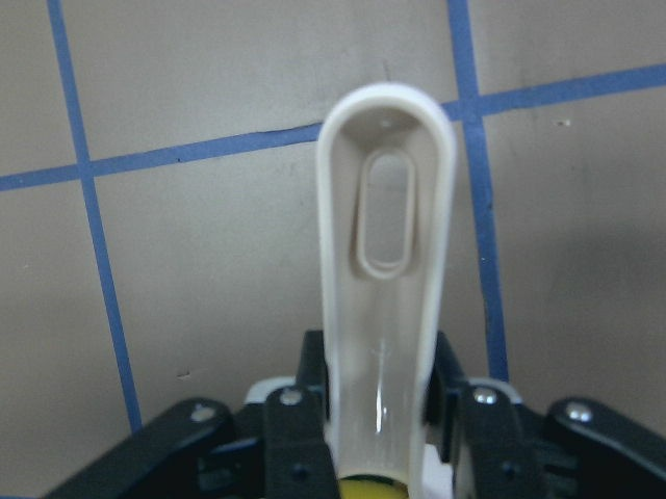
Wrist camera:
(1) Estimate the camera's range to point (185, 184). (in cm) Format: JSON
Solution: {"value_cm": 29.8}
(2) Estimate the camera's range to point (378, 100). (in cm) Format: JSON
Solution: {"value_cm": 12.7}
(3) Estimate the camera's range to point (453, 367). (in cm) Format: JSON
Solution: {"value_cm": 13.2}
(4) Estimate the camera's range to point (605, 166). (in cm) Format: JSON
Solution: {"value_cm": 23.8}
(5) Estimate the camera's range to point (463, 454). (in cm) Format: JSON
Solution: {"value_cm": 9.5}
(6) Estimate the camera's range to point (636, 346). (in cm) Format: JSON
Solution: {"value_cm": 24.2}
